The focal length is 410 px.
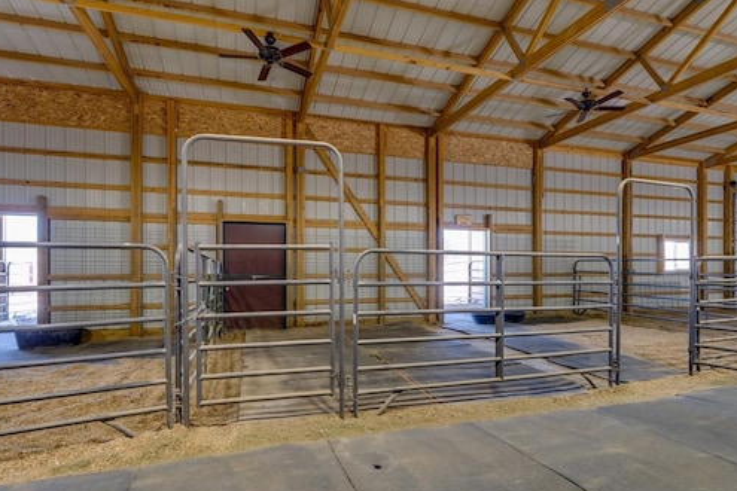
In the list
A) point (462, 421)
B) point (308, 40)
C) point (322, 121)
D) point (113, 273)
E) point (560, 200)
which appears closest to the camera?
point (462, 421)

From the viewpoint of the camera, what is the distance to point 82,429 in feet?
8.79

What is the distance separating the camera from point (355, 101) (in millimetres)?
8078

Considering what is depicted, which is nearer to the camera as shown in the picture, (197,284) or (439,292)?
(197,284)

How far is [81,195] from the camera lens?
7035 millimetres

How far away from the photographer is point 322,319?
27.7 ft

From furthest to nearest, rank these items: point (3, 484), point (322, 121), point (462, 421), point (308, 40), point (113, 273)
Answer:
1. point (322, 121)
2. point (113, 273)
3. point (308, 40)
4. point (462, 421)
5. point (3, 484)

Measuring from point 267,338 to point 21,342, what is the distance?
3.34 m

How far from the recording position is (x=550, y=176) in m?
10.0

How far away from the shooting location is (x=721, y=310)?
973cm

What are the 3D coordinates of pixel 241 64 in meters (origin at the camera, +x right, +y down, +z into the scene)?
(-2.11, -2.99, 6.98)

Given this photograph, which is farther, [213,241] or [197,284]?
[213,241]

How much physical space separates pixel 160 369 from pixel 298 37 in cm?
490

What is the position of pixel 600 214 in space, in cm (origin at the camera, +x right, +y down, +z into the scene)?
(584, -74, 1041)

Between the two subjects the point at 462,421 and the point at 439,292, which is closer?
the point at 462,421

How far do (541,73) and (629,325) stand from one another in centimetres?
507

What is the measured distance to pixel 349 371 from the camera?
4.10 metres

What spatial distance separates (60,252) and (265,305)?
3534mm

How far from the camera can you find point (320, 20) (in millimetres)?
5998

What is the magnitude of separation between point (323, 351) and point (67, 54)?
19.9ft

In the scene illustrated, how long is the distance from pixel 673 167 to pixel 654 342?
7.55 m

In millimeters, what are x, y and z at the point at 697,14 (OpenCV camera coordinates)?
(5291, -3700, 6863)

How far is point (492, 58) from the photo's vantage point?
742 centimetres
